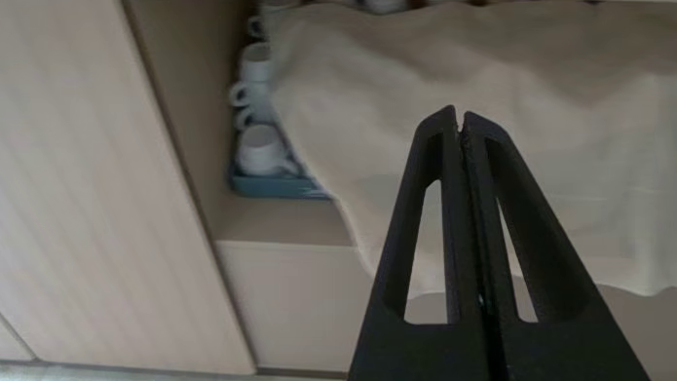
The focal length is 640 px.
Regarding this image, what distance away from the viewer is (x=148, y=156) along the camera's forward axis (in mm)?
783

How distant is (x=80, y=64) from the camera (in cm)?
69.3

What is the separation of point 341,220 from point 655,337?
52.3 centimetres

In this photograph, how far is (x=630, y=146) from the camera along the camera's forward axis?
771 millimetres

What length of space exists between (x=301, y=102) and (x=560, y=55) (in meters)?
0.350

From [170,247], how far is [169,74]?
0.913 feet

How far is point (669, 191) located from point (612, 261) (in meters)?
0.119

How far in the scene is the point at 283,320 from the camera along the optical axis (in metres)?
1.049

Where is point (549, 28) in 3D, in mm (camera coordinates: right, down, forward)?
(290, -222, 830)

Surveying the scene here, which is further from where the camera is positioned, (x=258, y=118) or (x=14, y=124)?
(x=258, y=118)

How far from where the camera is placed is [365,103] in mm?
843

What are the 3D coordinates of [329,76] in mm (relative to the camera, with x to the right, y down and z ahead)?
(-9, -155, 856)

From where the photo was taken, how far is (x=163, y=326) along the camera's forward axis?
108.4 centimetres

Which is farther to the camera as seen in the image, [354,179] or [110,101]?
[354,179]

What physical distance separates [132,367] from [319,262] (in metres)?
0.498

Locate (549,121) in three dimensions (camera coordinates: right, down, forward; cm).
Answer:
(27.1, -8.9, 78.3)

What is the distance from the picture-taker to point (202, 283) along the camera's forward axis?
3.184 ft

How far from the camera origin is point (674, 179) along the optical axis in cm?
77.8

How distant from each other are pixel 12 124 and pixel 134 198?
6.40 inches

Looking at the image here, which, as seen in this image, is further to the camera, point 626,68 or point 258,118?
point 258,118

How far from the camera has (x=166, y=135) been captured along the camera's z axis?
2.478 feet
